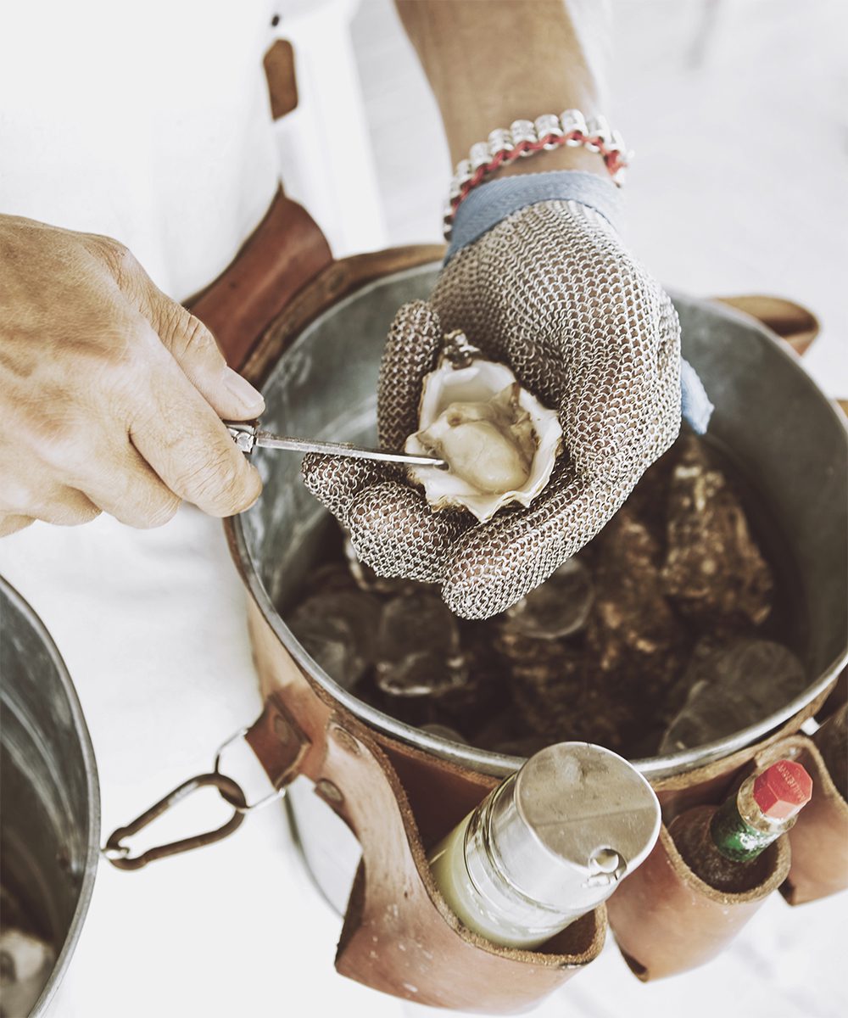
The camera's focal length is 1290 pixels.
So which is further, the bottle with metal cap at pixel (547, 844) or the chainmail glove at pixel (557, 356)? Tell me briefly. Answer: The farther one is the chainmail glove.
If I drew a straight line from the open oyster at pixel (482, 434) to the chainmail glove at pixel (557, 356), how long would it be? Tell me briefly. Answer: Estimated: 6.1 cm.
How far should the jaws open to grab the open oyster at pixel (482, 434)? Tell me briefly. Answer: Probably around 7.4 cm.
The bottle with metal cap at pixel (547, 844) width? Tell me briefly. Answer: I'd estimate 5.8 cm.
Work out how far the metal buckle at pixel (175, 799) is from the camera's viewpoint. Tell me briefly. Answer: The metal buckle at pixel (175, 799) sits about 59.1 cm away.
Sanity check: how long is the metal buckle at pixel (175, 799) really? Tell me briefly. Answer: Around 8.7 cm, longest side.
